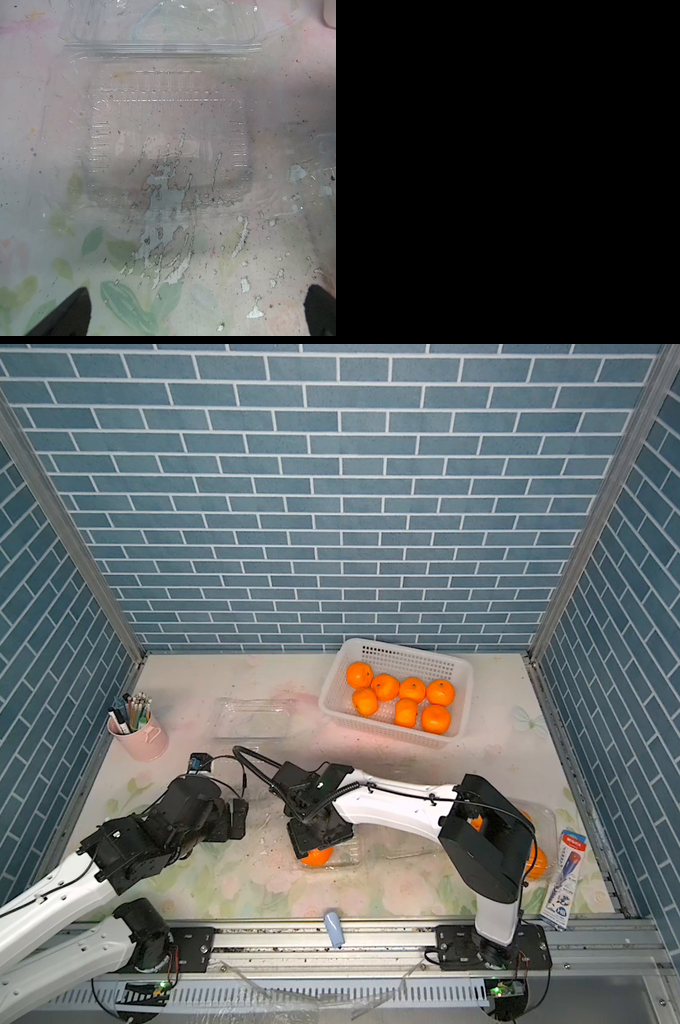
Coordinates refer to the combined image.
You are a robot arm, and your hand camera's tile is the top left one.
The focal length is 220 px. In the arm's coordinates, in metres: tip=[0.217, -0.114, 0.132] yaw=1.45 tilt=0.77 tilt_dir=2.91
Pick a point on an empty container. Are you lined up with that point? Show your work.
Empty container: at (163, 145)
Spot straight below the gripper: (184, 258)
Gap right in the picture ≈ -0.025 m
Gap up in the picture ≈ 0.109 m
Picture right, in the arm's axes = (cos(yaw), sin(yaw)) = (cos(1.45), sin(1.45)) = (0.121, 0.993)
Picture up, in the arm's axes = (-sin(yaw), cos(yaw)) = (-0.993, 0.121)
Move = gap right * picture right + gap up * picture up = -0.025 * (0.121, 0.993) + 0.109 * (-0.993, 0.121) = (-0.111, -0.012) m
Goal = tip + move = (0.217, -0.114) + (-0.111, -0.012) = (0.106, -0.126) m
Distance to move = sqrt((-0.111)^2 + (-0.012)^2) = 0.112 m
Lined up (within 0.02 m)? 0.112 >= 0.02, so no
